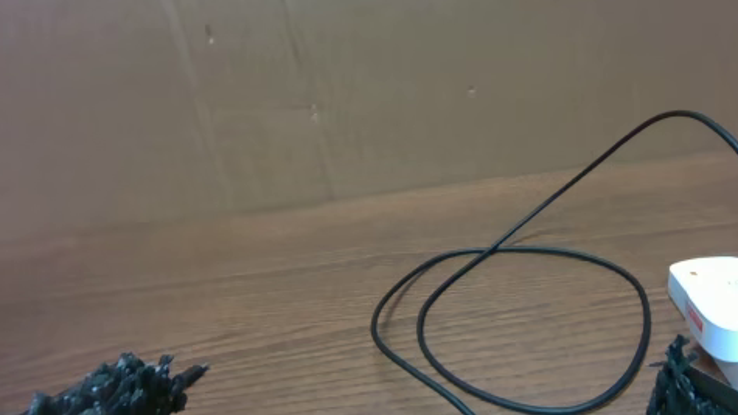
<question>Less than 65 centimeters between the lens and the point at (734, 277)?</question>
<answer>Yes</answer>
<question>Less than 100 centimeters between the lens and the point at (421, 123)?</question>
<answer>Yes</answer>
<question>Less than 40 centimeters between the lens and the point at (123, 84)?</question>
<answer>No</answer>
